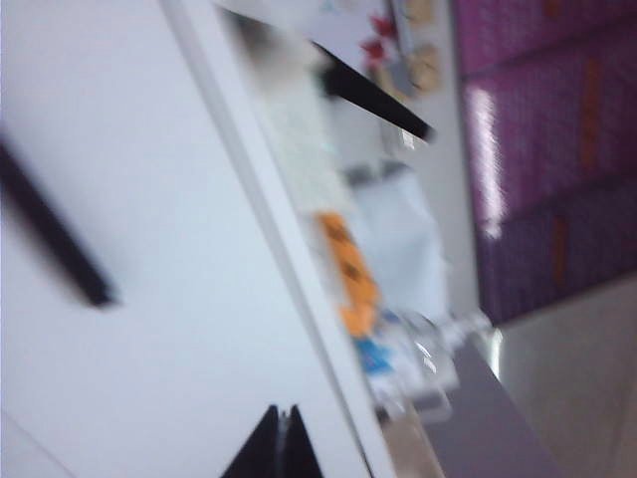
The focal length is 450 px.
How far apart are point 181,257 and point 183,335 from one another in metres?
0.055

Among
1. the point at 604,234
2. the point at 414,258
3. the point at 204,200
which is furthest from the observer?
the point at 604,234

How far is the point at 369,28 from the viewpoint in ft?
2.212

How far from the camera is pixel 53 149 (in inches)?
7.93

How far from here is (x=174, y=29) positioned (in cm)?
18.9

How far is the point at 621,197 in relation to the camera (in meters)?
1.259

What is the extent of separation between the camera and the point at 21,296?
0.233 meters

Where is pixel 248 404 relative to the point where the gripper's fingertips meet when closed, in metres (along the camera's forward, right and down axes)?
(0.218, -0.045, 0.076)

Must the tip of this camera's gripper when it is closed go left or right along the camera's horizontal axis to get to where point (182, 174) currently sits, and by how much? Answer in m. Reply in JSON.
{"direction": "left", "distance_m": 0.061}

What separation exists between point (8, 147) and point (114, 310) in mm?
98

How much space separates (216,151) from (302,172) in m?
0.117

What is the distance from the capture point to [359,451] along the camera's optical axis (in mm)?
375

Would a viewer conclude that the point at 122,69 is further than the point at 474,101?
No

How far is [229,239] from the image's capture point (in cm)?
24.5

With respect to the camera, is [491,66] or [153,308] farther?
[491,66]

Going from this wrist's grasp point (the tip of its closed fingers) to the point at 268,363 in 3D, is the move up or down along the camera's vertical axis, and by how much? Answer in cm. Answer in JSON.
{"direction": "down", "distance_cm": 4.4}

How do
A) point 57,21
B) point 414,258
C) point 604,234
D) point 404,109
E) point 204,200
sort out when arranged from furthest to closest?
point 604,234, point 414,258, point 404,109, point 204,200, point 57,21

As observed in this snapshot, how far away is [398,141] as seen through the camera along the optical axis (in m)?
0.997

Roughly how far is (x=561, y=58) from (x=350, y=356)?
0.960 m

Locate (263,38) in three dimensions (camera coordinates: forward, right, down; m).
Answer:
(0.288, -0.040, -0.128)

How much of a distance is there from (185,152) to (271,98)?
0.317ft

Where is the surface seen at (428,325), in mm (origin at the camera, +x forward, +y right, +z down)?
(521, 117, 98)

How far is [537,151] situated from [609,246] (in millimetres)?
473

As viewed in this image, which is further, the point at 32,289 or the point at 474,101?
the point at 474,101

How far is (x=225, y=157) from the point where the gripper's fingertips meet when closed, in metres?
0.154

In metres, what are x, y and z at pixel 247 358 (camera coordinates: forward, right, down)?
(0.291, -0.051, 0.076)

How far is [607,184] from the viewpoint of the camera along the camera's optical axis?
4.004ft
